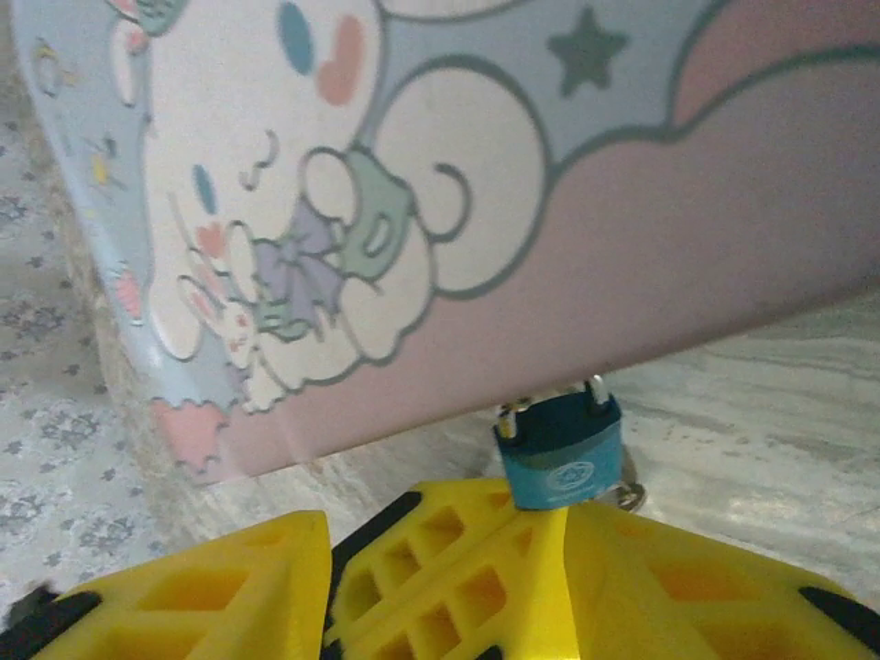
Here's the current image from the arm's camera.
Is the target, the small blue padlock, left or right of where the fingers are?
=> right
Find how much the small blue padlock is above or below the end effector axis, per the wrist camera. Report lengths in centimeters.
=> up: 0.8
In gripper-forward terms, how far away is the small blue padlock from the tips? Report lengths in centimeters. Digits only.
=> 1.4
